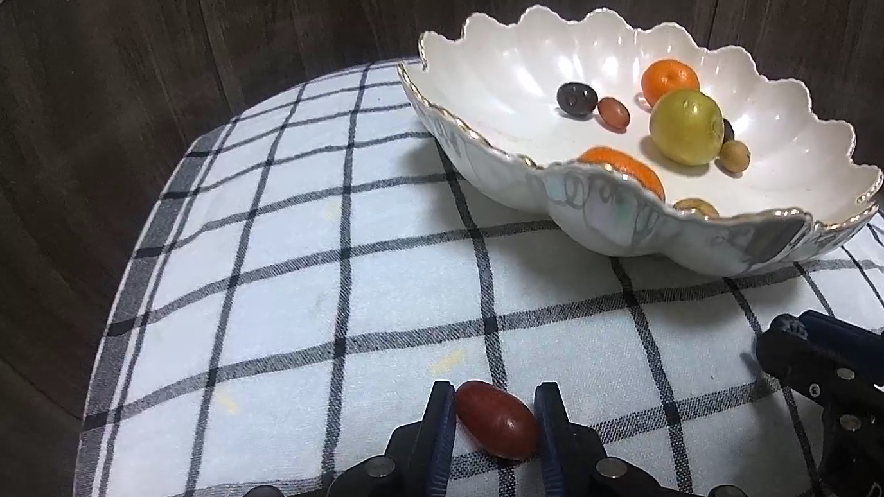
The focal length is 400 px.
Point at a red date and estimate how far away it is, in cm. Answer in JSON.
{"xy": [497, 417], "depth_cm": 11.1}
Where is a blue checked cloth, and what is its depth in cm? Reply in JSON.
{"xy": [315, 266], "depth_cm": 17.2}
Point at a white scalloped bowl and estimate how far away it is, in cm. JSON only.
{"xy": [483, 92], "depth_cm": 24.1}
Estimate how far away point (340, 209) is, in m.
0.199
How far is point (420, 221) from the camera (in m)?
0.193
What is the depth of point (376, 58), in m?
0.459
